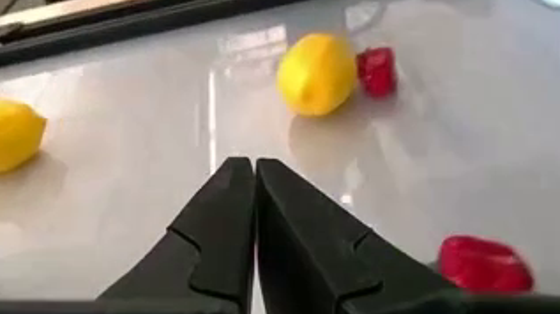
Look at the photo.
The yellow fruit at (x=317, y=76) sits 0.364 m from the camera.
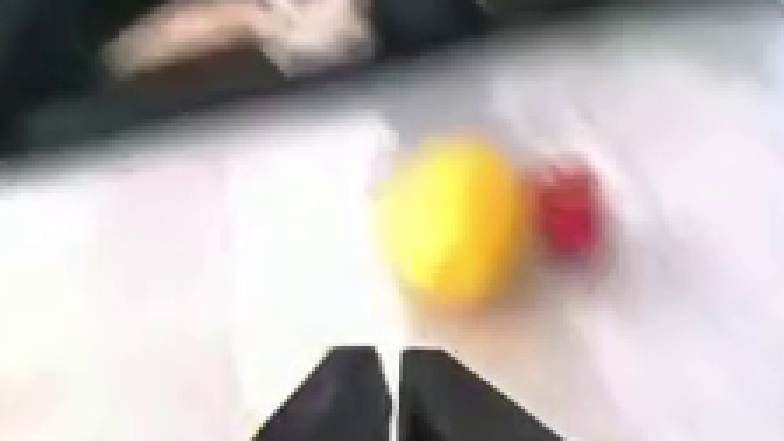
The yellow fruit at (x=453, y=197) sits 0.389 m from the camera.
